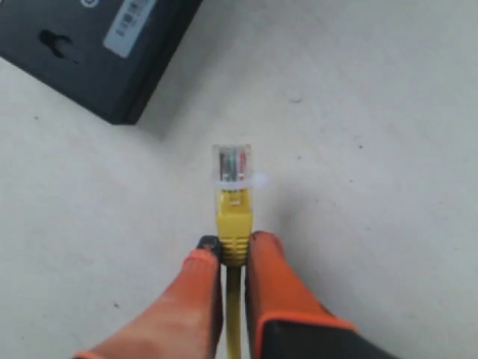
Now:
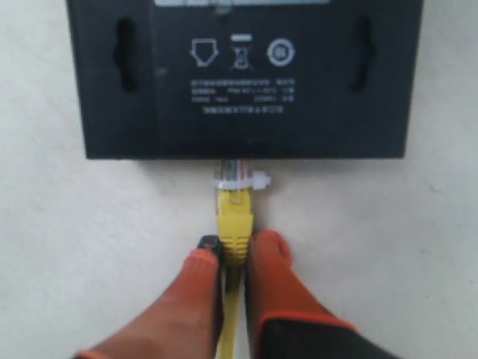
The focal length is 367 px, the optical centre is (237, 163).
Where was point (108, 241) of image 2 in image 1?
[41, 204]
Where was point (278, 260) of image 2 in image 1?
on the gripper
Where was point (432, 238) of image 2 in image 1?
[306, 159]
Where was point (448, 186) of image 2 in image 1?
[305, 111]
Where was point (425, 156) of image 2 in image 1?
[279, 89]
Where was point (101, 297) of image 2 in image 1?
[42, 257]
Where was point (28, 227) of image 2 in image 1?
out of view
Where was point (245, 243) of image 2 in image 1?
moved
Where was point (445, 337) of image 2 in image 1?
[348, 253]
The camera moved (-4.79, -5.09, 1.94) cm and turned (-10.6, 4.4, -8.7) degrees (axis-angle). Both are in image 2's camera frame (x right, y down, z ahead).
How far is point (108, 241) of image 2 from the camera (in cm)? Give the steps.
Same point in image 1: (41, 204)
Lens distortion: small
Without the rotation = (41, 204) rotated by (10.6, -4.4, 8.7) degrees = (3, 103)
Disparity in y = 103 - 241 = -138 px
Pixels from centre = 103 - 163 = -60 px
Depth = (focal length × move down - pixels from centre × move ahead) / disparity = (367 × (-5.09) - (-60) × 1.94) / (-138) = (-1868.03 - (-116.4)) / (-138) = -1751.63 / (-138) = 12.7 cm
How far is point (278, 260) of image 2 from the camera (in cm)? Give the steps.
Same point in image 1: it moves with the camera, so can't triangulate
Depth ≈ 9.7 cm
